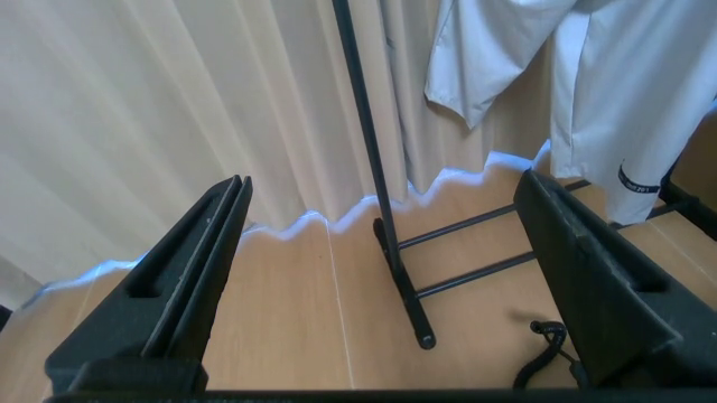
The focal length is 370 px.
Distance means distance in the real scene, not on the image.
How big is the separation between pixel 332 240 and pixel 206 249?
38.58 inches

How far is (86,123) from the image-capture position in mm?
822

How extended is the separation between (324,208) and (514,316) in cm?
58.4

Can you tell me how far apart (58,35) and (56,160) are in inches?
12.63

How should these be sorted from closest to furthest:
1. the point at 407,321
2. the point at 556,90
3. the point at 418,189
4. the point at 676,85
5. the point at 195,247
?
the point at 195,247 → the point at 676,85 → the point at 556,90 → the point at 407,321 → the point at 418,189

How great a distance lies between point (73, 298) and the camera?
3.799 feet

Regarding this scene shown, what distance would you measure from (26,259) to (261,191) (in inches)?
29.31

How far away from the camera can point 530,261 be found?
91.5 centimetres

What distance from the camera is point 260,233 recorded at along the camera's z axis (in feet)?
3.87

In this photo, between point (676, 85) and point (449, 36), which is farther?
point (449, 36)

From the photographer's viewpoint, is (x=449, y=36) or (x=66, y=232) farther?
(x=66, y=232)

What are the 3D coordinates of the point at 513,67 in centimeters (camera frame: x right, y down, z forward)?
(30.8, -25.8, 71.6)

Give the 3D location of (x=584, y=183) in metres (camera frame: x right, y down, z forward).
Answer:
(0.656, -0.049, 1.054)

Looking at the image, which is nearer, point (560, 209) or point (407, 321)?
point (560, 209)

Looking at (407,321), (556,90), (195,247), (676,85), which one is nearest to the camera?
(195,247)

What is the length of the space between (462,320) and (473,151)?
1.584ft

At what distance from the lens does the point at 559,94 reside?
69.1 cm

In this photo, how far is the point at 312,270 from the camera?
1.04 m

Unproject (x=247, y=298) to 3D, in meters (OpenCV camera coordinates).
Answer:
(-0.303, 0.274, 1.029)

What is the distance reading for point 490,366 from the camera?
77.3 cm

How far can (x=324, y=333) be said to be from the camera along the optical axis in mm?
911

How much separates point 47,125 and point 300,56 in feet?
1.91

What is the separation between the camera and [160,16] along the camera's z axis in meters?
0.71
